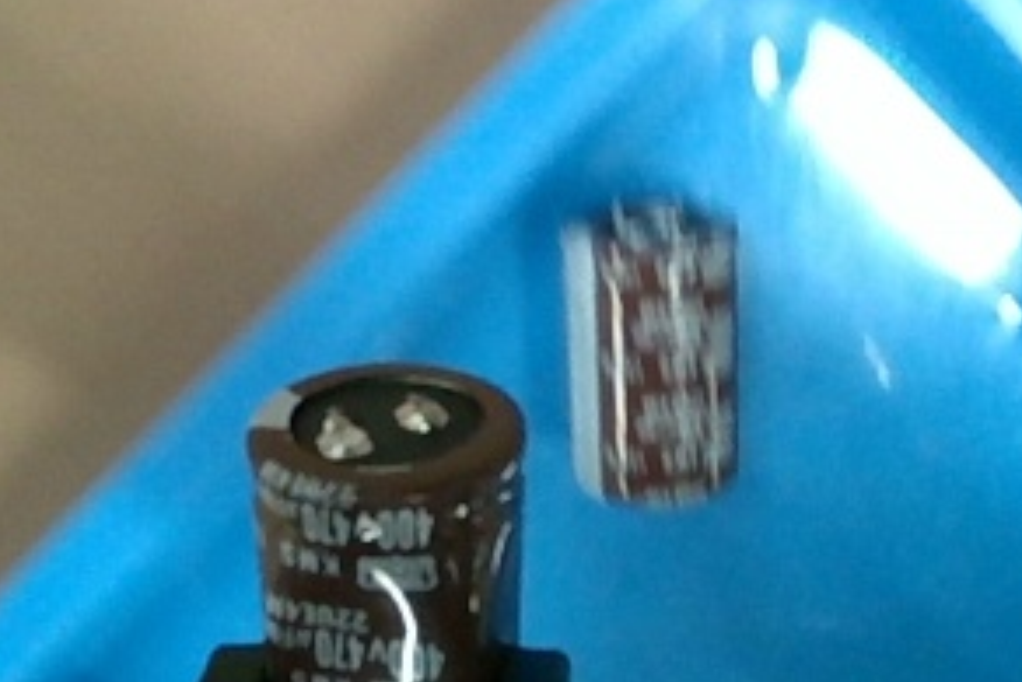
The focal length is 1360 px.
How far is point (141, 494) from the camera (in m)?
0.225
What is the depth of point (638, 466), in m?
0.228
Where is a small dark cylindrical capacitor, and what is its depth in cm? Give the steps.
Pixel: (383, 466)
Opposite edges: (274, 654), (495, 654)
Span in the image = 495 - 274 = 221 px
True span: about 2.4 cm
Depth = focal length * true span / span in the image = 1360 * 2.4 / 221 = 14.8 cm
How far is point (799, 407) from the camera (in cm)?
25.5
